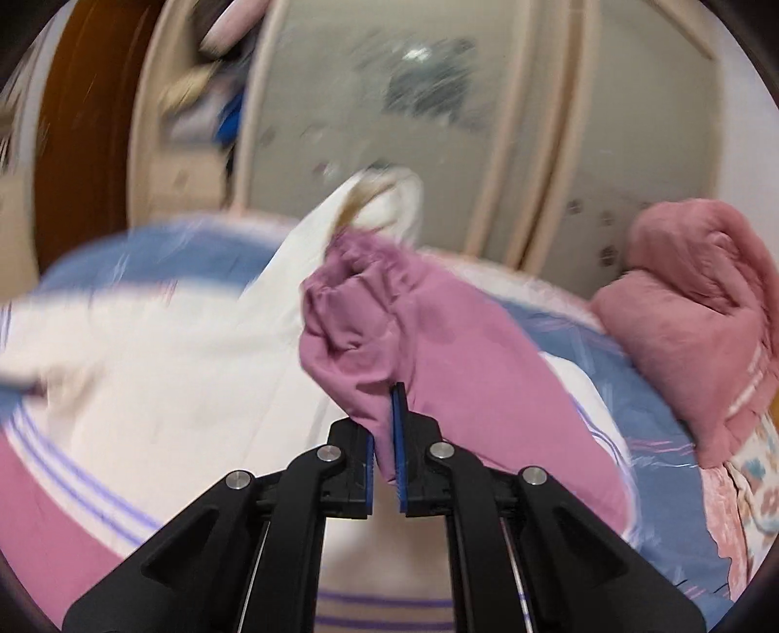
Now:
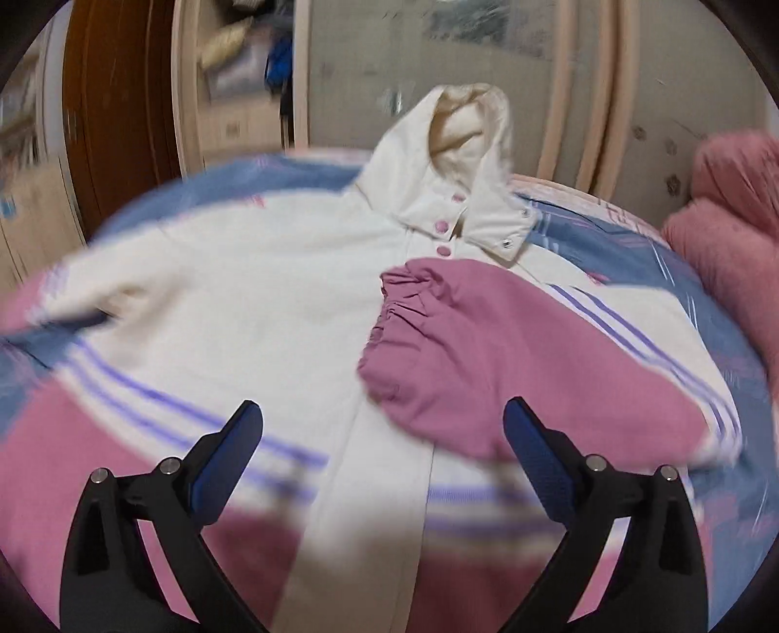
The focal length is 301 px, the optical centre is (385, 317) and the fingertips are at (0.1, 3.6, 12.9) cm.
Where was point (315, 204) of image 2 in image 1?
[215, 307]
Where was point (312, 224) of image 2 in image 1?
[208, 329]
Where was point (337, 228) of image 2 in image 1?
[231, 334]
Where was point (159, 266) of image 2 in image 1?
[81, 357]
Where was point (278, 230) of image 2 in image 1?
[181, 330]
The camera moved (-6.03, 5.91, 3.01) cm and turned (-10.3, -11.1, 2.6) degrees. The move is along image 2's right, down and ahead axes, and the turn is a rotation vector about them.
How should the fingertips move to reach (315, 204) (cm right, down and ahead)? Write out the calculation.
Same point in image 1: (215, 307)
Lens distortion: too large to triangulate
Estimated depth ≈ 31.8 cm
Right of the camera ≈ -7.9 cm
Down from the camera ≈ -12.7 cm
From the fingertips = (right, down, depth) − fingertips = (-7.9, -12.7, 31.8) − (0.1, 3.6, 12.9) = (-8.0, -16.3, 18.9) cm
Between the fingers? no
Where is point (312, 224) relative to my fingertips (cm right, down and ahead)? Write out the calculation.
Same point in image 1: (208, 329)
Lens distortion: too large to triangulate
Estimated depth ≈ 29.1 cm
Right of the camera ≈ -7.4 cm
Down from the camera ≈ -9.5 cm
From the fingertips = (right, down, depth) − fingertips = (-7.4, -9.5, 29.1) − (0.1, 3.6, 12.9) = (-7.5, -13.1, 16.2) cm
Between the fingers? no
